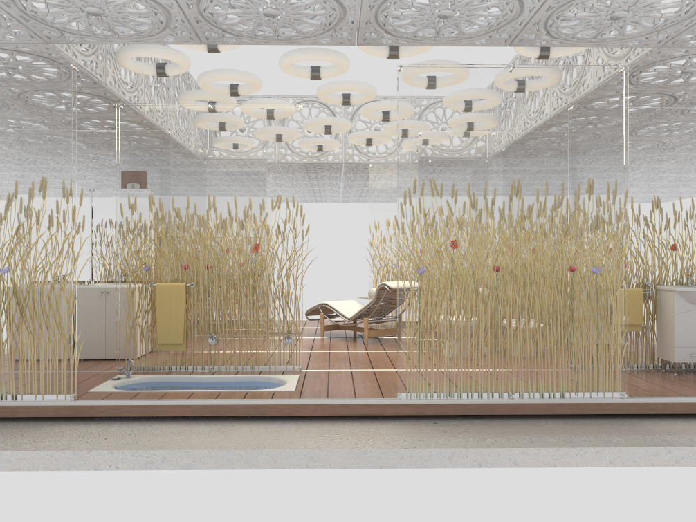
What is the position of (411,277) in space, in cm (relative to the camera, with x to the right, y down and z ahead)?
(49, 13, 475)

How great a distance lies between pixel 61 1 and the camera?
406cm

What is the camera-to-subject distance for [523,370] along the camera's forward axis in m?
4.78

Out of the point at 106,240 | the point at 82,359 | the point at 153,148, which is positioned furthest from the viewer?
the point at 106,240

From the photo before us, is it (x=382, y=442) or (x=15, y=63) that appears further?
(x=15, y=63)

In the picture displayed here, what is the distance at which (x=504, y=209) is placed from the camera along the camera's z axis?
15.7 feet

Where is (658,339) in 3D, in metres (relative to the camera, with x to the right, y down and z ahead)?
(3.05, 0.77, 6.03)

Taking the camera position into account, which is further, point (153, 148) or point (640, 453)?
point (153, 148)

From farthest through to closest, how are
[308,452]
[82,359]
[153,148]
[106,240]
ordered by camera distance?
[106,240], [82,359], [153,148], [308,452]

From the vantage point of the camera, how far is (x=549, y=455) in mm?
4101

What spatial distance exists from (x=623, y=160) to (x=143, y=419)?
4.27 m

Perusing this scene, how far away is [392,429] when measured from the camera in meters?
4.53

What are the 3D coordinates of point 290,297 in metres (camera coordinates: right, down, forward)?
(-0.56, 0.36, 5.98)

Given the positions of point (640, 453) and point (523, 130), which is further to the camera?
point (523, 130)

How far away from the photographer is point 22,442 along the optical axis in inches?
165

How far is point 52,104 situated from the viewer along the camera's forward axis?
469 cm

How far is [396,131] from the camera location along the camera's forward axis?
9.43 m

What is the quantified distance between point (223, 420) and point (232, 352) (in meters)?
1.25

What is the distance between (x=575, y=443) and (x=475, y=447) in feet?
2.33

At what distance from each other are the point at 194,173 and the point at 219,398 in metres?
2.30

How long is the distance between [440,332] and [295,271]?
5.87 feet

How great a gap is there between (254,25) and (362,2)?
86 centimetres

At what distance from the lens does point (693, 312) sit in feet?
18.9
